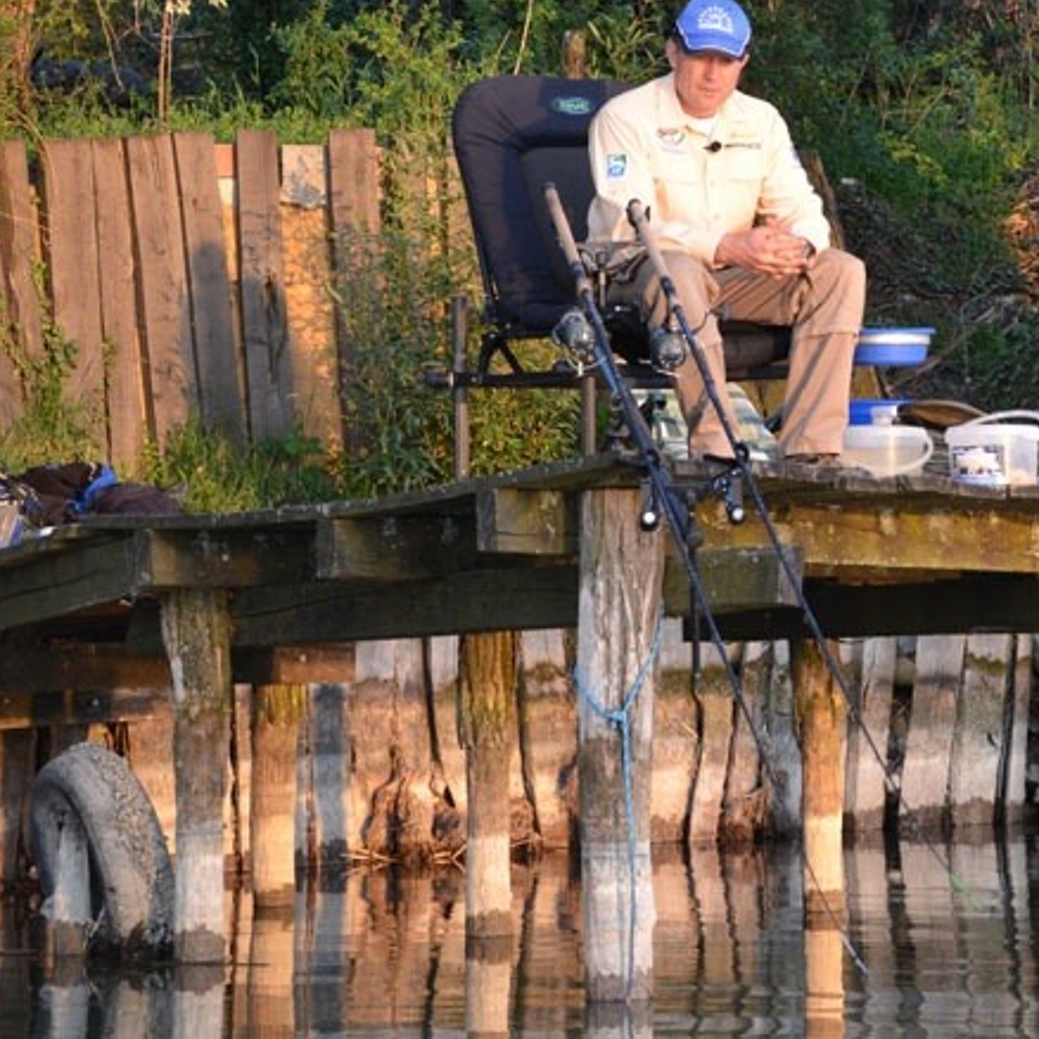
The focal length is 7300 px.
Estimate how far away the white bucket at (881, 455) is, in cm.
1742.2
